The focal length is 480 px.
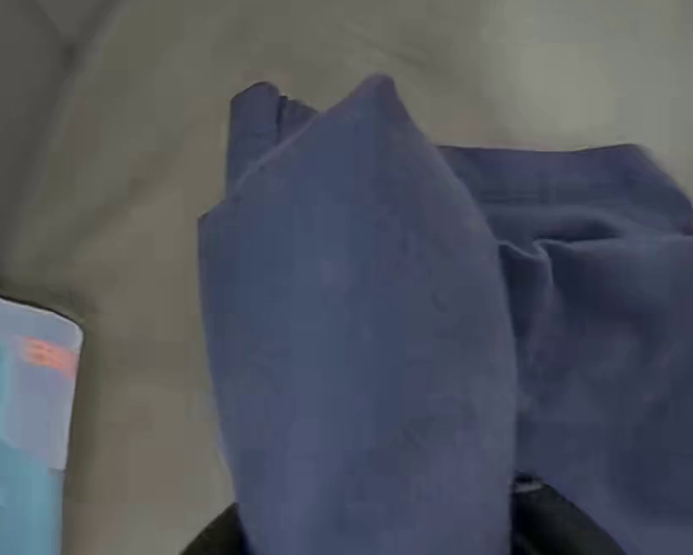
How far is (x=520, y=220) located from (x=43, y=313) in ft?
0.624

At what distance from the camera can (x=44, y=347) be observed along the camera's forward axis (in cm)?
17.3

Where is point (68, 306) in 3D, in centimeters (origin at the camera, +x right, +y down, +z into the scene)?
(-12.0, 1.3, 18.7)

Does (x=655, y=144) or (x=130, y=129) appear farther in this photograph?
(x=130, y=129)

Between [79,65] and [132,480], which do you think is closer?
[132,480]

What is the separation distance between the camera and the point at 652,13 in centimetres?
17.9

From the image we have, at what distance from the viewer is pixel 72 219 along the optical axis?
20.3cm

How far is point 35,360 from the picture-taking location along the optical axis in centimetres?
17.3

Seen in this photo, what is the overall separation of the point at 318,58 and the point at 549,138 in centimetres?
10.7

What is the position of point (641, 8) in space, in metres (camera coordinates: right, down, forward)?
(0.142, -0.133, 0.181)

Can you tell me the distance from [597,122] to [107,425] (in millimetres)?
226

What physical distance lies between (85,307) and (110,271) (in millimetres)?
18

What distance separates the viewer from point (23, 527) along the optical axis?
15.7cm

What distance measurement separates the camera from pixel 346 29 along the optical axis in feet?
0.669

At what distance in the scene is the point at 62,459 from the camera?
0.160 metres

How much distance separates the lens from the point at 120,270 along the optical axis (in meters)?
0.186

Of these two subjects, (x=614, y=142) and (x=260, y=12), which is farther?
(x=260, y=12)

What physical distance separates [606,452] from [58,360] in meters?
0.199

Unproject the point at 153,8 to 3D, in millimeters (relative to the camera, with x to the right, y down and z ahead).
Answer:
(-116, -153, 238)

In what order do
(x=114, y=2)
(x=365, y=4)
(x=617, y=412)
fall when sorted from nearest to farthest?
(x=617, y=412) → (x=365, y=4) → (x=114, y=2)

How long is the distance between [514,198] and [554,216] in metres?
0.016

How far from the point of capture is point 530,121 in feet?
0.568

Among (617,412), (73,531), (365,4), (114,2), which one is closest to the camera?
(617,412)
